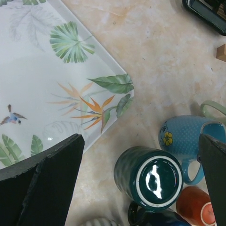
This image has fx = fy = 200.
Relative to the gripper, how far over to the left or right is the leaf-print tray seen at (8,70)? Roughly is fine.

left: 20 cm

